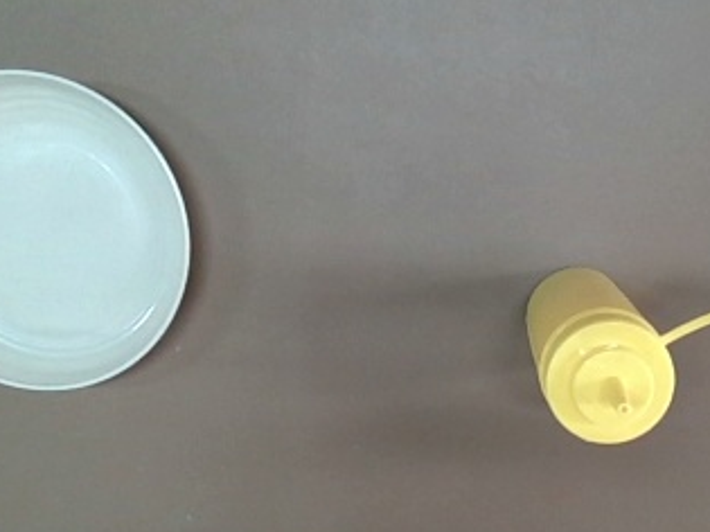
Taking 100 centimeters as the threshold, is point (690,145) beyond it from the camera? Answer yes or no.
No.

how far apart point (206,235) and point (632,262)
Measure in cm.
27.7

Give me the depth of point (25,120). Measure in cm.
58.2

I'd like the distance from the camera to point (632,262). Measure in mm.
550

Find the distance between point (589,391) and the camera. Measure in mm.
394

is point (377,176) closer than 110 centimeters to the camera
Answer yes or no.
Yes.

